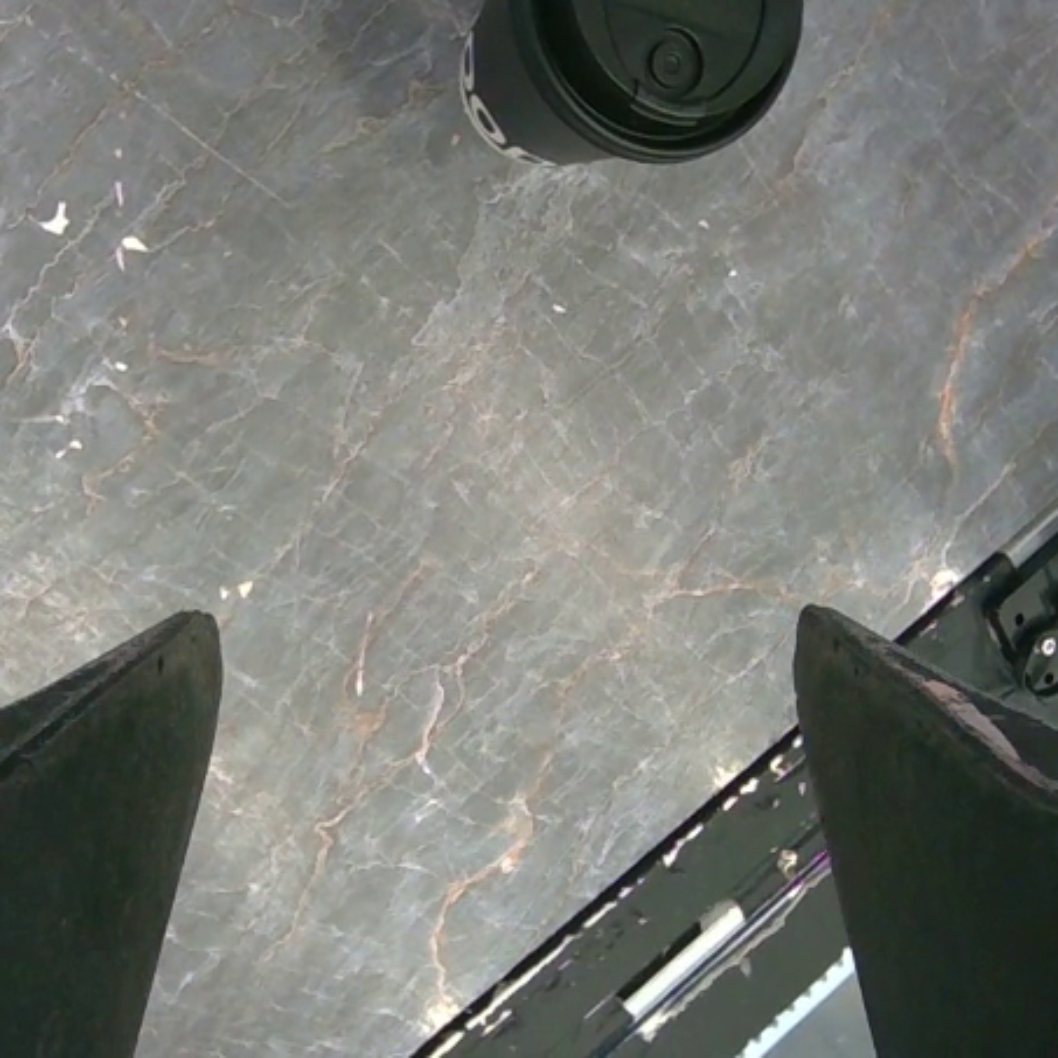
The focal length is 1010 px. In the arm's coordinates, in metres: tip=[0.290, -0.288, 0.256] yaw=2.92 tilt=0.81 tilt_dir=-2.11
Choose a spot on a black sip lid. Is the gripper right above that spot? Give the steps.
Black sip lid: pixel (662, 12)
Where the gripper would land: (308, 475)
Gap right in the picture ~ 0.084 m
Gap up in the picture ~ 0.134 m
Picture right, in the arm's axes = (cos(yaw), sin(yaw)) = (cos(2.92), sin(2.92)) = (-0.976, 0.220)
Picture up, in the arm's axes = (-sin(yaw), cos(yaw)) = (-0.220, -0.976)
Move = gap right * picture right + gap up * picture up = 0.084 * (-0.976, 0.220) + 0.134 * (-0.220, -0.976) = (-0.111, -0.112) m
Goal = tip + move = (0.290, -0.288) + (-0.111, -0.112) = (0.179, -0.400) m
Distance to move = sqrt((-0.111)**2 + (-0.112)**2) = 0.158 m
Lined up (within 0.02 m)? 0.158 >= 0.02, so no
